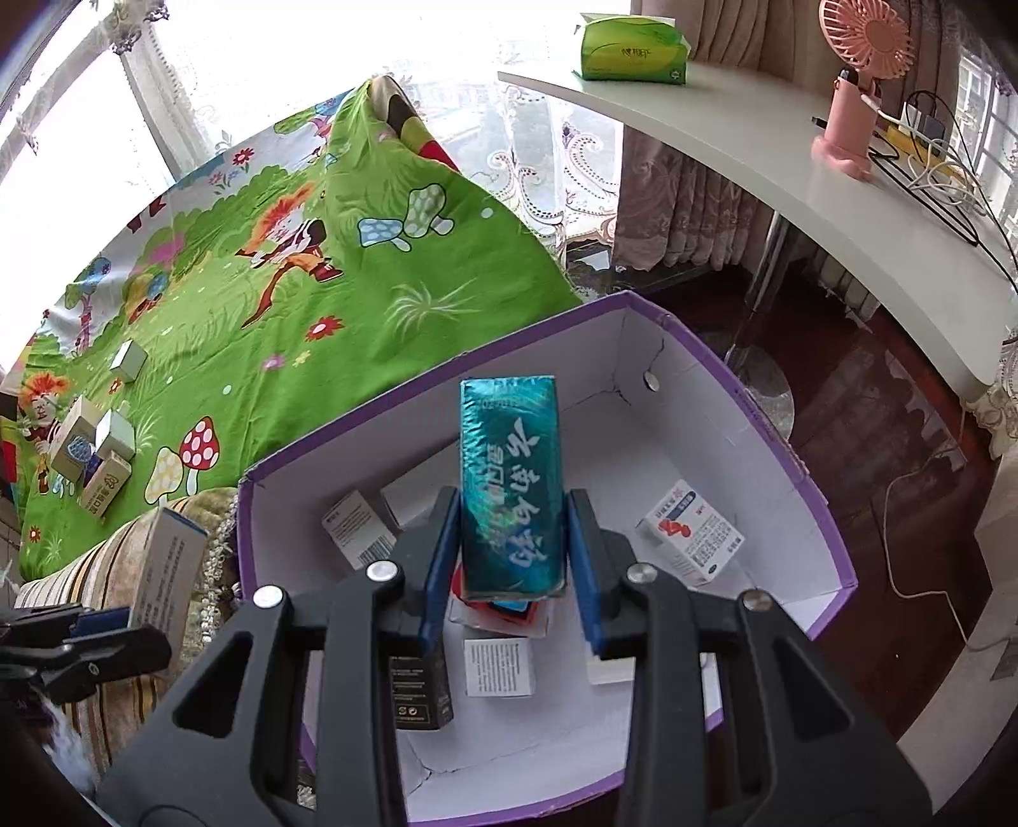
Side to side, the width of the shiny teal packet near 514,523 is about 2.9 centimeters.
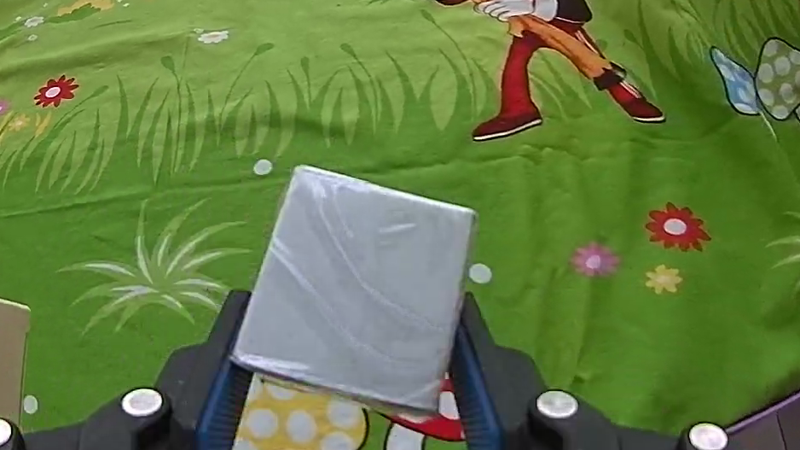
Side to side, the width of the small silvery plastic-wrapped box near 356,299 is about 3.9 centimeters.
